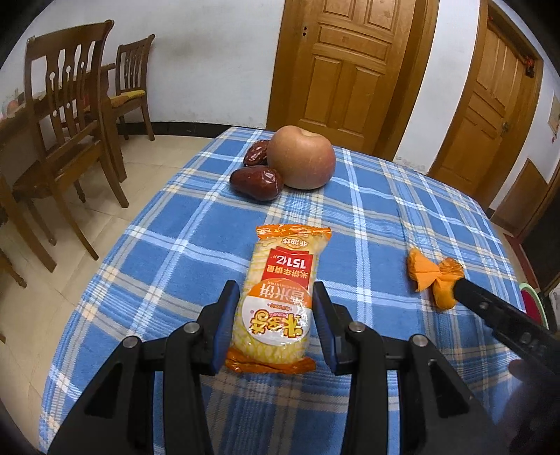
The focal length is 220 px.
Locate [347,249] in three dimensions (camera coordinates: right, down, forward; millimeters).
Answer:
(62, 16, 183)

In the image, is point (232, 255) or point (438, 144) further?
point (438, 144)

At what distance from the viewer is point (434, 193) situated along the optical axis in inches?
11.55

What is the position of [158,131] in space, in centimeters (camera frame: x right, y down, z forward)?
(-103.9, -87.9, 152.6)

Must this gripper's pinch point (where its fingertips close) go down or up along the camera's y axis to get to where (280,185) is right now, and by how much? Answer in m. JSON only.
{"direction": "up", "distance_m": 0.079}

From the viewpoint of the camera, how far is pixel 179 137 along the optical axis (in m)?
1.565

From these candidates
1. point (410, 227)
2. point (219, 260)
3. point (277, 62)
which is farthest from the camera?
point (277, 62)

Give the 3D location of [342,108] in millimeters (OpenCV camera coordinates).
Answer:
(504, -952, 1412)

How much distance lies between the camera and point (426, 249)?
0.646 feet

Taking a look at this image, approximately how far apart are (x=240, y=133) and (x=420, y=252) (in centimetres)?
31.6

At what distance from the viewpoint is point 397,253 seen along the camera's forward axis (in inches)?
7.39

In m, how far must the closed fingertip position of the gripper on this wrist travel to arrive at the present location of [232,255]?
0.051

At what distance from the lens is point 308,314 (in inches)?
3.92

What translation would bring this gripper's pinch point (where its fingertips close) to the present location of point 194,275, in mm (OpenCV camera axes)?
(-61, -3, 17)

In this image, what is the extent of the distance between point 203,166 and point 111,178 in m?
0.905

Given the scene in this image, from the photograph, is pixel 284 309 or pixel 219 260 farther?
pixel 219 260

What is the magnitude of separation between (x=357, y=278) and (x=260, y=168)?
5.26 inches

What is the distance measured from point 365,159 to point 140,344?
0.368 metres

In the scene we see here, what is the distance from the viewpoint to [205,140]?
1528 millimetres

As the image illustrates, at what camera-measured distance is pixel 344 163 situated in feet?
0.980

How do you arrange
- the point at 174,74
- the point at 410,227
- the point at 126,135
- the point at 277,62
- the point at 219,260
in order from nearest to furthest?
the point at 219,260
the point at 410,227
the point at 277,62
the point at 174,74
the point at 126,135

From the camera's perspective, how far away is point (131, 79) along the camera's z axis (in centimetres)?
105.4

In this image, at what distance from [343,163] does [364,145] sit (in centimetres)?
155.2

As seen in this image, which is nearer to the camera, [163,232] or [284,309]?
[284,309]

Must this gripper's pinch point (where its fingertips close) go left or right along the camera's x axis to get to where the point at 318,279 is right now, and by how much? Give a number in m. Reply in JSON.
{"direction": "right", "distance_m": 0.031}

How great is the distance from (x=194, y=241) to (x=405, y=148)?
1663 millimetres

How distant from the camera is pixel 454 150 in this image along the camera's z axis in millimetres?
1348
